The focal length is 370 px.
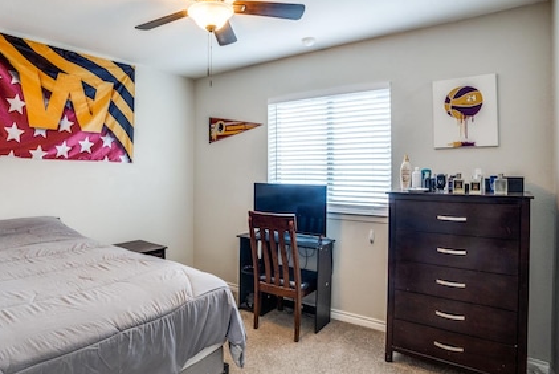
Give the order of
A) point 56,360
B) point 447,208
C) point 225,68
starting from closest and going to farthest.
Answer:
point 56,360 → point 447,208 → point 225,68

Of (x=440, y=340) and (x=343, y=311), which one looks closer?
(x=440, y=340)

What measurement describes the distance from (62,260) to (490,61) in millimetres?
3273

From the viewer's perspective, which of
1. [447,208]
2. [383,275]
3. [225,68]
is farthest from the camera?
[225,68]

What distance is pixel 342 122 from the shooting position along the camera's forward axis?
11.6 feet

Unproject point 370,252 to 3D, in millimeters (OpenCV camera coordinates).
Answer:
(759, 562, 3420)

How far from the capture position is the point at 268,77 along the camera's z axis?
12.9ft

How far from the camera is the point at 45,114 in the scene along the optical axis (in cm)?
299

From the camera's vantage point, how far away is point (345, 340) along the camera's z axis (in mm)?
3176

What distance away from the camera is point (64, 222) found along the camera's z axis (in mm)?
3217

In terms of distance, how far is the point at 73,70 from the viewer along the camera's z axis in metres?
3.18

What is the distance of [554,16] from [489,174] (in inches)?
42.6

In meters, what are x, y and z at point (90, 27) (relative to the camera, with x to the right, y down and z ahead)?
(-1.52, -1.29, 2.75)

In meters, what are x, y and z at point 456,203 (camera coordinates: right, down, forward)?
(1.10, 0.10, 2.56)

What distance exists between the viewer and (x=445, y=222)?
2.60 m

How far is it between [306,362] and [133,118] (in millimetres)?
2823

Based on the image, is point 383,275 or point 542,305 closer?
point 542,305

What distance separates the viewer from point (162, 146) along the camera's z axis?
4128mm

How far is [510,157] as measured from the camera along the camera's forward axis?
2877 millimetres

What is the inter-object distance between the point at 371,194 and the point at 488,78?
1215mm

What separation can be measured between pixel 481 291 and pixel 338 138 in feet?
5.45

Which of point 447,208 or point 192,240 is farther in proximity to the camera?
point 192,240

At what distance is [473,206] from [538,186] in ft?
2.12
